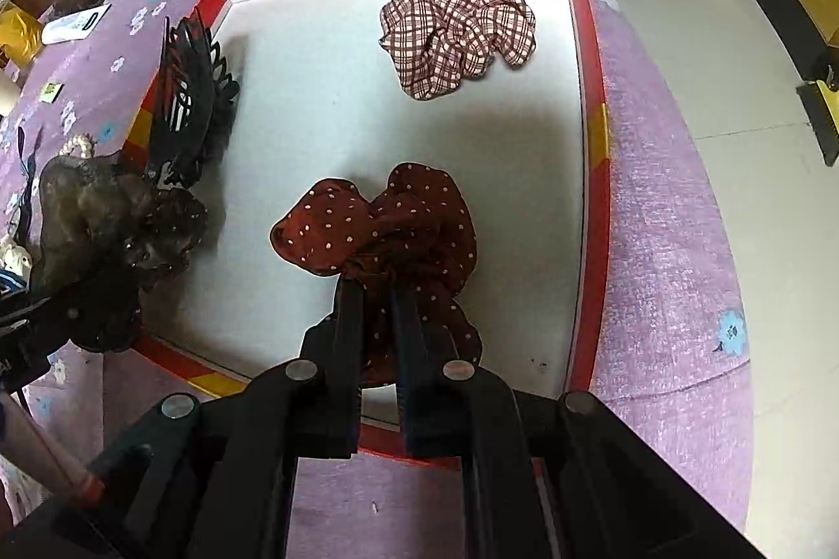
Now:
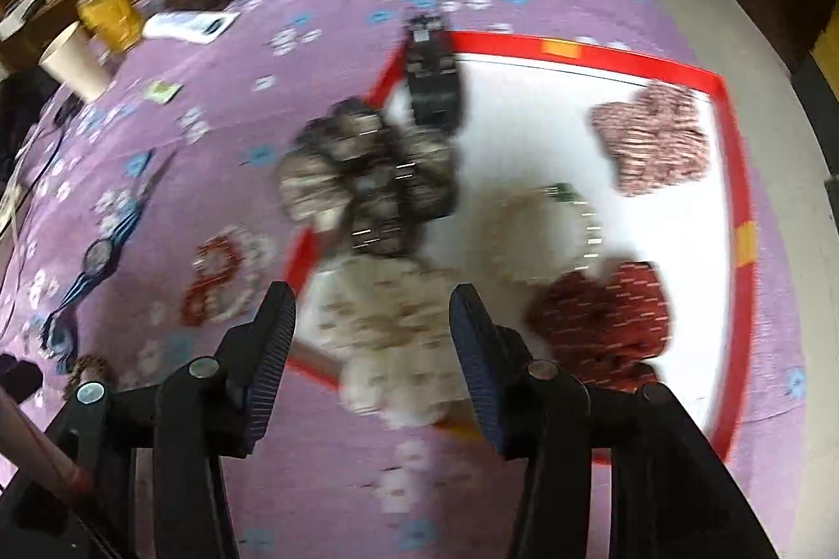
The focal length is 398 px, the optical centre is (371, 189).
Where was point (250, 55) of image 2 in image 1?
[113, 40]
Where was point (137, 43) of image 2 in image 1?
[39, 52]
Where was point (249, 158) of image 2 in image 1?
[99, 137]
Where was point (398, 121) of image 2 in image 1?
hidden
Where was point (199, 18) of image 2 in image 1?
[81, 15]
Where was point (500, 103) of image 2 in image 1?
[295, 28]
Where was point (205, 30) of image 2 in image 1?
[84, 25]
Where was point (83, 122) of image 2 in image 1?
[0, 137]
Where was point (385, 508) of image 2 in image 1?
hidden
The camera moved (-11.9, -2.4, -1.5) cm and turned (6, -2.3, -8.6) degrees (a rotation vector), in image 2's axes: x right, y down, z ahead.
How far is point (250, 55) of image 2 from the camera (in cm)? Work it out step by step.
In image 1: (113, 40)
Lens distortion: too large to triangulate
Depth ~ 39.8 cm
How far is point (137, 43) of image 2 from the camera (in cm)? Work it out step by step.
In image 1: (39, 52)
Lens distortion: too large to triangulate
Depth ~ 50.7 cm
